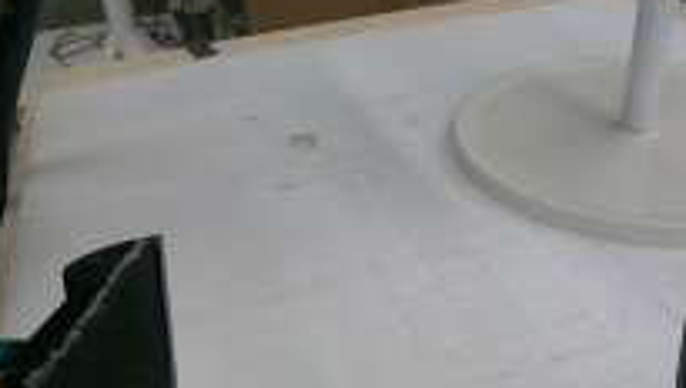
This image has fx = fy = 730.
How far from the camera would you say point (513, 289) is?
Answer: 31.6 cm
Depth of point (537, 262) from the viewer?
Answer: 33.2 cm
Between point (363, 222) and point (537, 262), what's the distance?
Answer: 9.0 cm
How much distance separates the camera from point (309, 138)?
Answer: 46.0 cm
